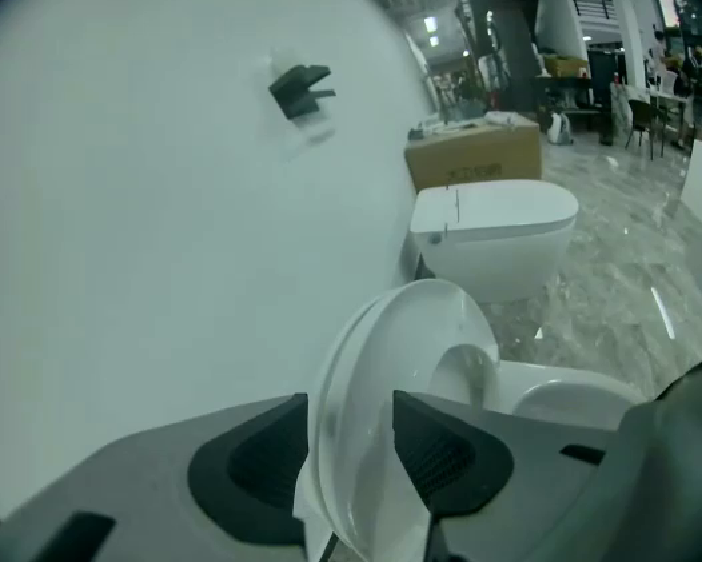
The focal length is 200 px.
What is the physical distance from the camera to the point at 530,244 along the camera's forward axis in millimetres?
604

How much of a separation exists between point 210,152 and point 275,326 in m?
0.355

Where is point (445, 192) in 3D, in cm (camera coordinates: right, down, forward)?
(44.4, -42.3, 87.7)

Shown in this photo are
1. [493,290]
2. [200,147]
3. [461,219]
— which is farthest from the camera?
[493,290]

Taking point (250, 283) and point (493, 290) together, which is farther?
point (493, 290)

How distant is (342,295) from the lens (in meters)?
0.587

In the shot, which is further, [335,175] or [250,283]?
[335,175]

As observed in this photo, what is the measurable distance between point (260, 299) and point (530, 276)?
3.352 feet

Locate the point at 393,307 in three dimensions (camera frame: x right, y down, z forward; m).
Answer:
(0.028, 0.018, 0.132)

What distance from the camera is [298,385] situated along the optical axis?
423 millimetres

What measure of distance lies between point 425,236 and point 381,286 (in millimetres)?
258

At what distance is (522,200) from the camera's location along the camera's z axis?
633 mm

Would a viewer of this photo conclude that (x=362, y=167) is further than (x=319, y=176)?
Yes

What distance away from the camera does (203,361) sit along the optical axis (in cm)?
26.8

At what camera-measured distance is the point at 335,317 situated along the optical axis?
556 millimetres

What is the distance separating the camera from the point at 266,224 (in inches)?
15.28

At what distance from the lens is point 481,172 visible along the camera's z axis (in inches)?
40.80

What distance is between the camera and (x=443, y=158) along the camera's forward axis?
3.567ft

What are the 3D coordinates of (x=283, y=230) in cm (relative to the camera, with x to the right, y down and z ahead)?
(-14.6, -11.2, 42.3)

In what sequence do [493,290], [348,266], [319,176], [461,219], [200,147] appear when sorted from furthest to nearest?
[493,290], [461,219], [348,266], [319,176], [200,147]

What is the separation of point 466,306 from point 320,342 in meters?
0.385

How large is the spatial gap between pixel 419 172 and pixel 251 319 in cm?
131.8

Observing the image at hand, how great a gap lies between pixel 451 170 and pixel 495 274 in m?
0.746
